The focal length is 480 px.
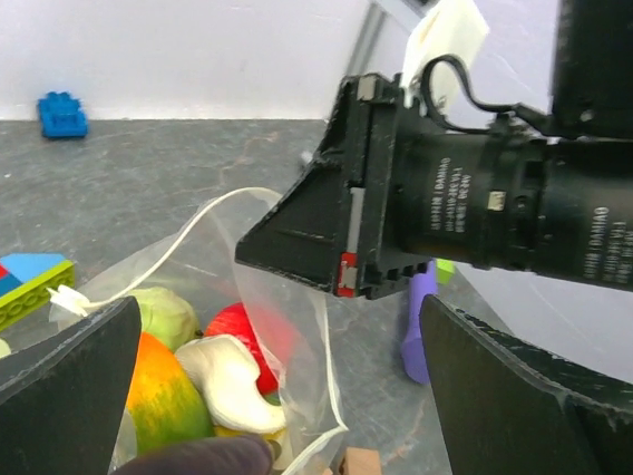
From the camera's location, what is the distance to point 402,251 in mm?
225

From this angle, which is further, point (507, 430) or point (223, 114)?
point (223, 114)

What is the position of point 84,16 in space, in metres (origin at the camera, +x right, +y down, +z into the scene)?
(-0.310, -0.295, 0.627)

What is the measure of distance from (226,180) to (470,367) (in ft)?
1.996

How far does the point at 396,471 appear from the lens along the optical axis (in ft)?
1.448

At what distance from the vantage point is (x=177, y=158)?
0.690m

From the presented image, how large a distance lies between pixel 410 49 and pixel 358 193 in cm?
6.4

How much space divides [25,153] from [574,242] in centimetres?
63.9

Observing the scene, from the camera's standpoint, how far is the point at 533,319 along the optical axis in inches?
25.55

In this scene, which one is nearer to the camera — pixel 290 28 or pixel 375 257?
pixel 375 257

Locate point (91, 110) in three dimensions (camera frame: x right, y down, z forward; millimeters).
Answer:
(-342, -192, 714)

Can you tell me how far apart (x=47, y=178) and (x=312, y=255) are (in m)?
0.476

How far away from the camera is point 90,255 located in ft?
1.677

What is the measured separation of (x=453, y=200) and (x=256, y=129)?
658 millimetres

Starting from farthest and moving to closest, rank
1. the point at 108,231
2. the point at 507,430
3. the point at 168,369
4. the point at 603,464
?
the point at 108,231, the point at 168,369, the point at 507,430, the point at 603,464

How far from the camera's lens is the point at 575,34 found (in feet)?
0.517

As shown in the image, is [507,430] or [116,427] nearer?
[507,430]

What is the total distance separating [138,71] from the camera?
712 millimetres

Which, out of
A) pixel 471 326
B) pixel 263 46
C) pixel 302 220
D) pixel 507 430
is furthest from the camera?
pixel 263 46

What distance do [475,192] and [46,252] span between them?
0.465 metres

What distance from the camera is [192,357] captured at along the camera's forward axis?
0.350 metres

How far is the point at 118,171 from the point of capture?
0.631 m

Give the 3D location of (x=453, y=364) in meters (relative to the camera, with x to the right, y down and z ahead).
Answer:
(0.034, 0.032, 0.123)
